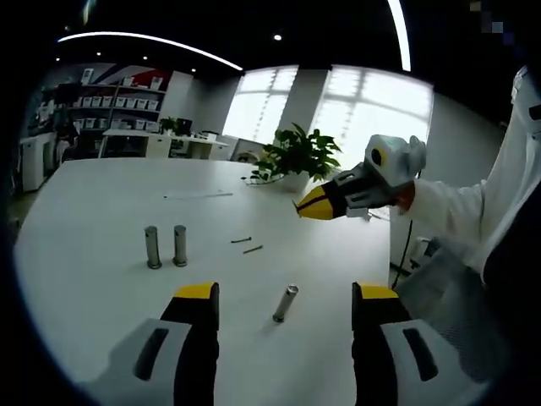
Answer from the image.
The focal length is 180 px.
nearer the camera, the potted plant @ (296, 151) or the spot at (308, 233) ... The spot at (308, 233).
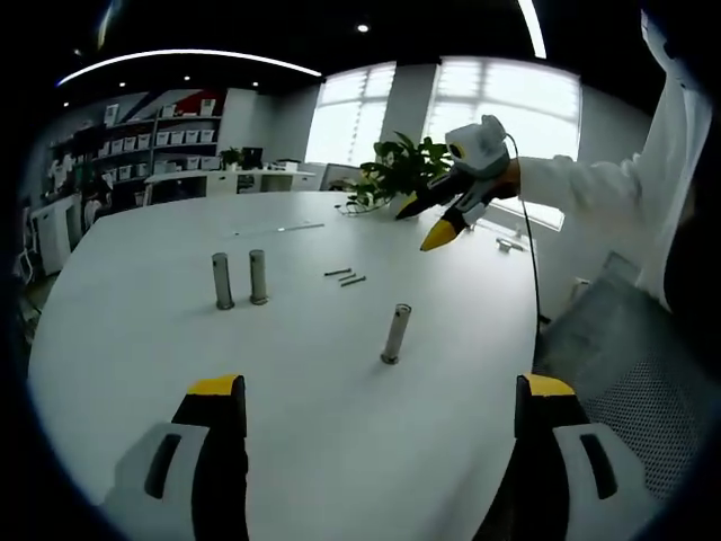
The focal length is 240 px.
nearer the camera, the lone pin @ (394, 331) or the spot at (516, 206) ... The lone pin @ (394, 331).
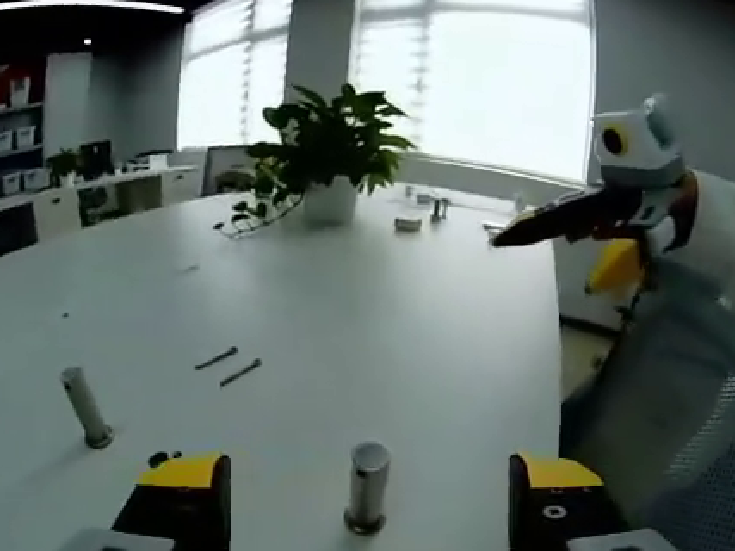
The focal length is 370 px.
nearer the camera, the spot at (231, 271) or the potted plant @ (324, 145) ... The spot at (231, 271).
